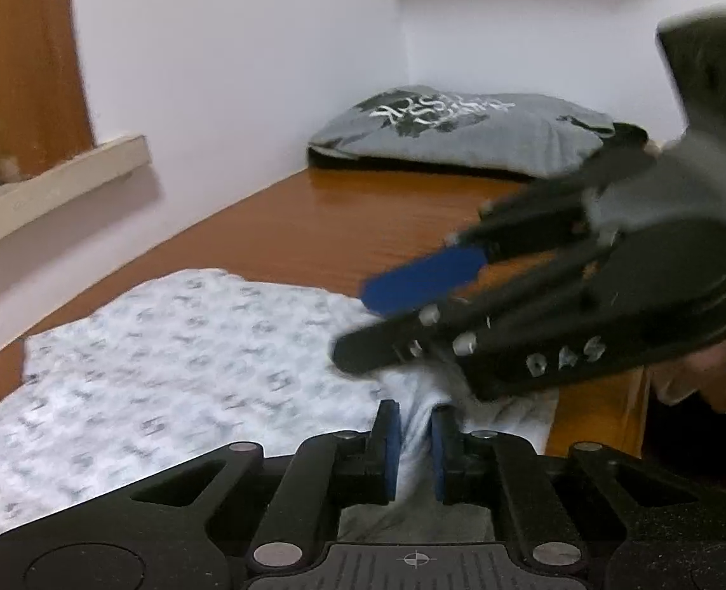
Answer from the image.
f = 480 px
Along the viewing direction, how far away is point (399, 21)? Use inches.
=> 28.1
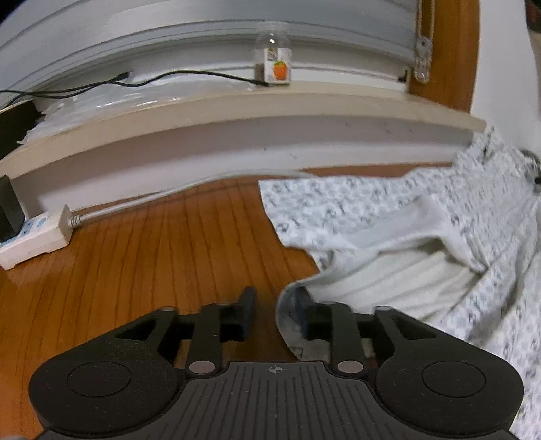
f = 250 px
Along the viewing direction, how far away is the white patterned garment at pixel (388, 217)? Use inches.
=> 8.9
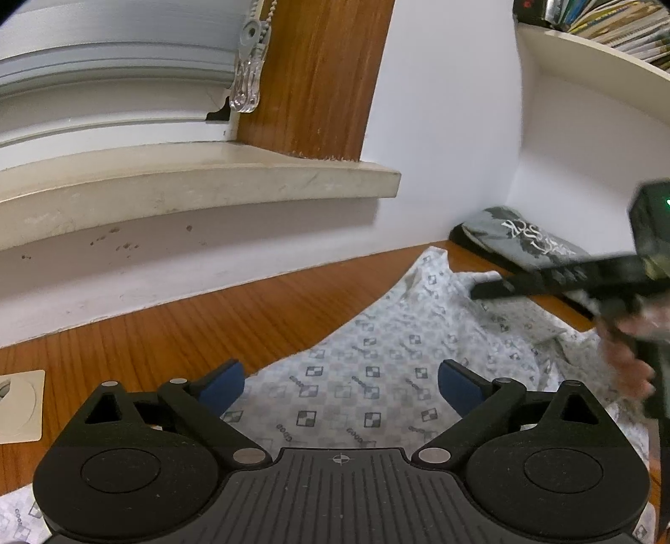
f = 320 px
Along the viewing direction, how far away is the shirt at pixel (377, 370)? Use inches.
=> 7.8
